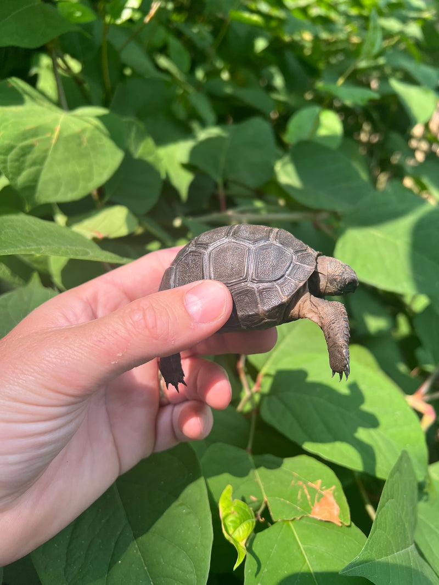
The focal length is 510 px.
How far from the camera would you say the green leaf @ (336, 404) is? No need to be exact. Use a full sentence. The camera depth at the green leaf @ (336, 404) is 23 cm.
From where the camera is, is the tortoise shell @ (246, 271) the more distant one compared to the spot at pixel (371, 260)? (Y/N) N
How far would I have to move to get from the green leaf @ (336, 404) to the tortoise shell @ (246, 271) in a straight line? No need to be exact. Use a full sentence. The distance from the green leaf @ (336, 404) to the tortoise shell @ (246, 271) is 8 cm.
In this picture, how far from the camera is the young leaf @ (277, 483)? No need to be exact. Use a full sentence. The young leaf @ (277, 483) has a depth from the camera of 21 cm.
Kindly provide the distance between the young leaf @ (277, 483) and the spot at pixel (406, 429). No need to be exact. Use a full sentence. distance from the young leaf @ (277, 483) to the spot at pixel (406, 429) is roughly 6 cm
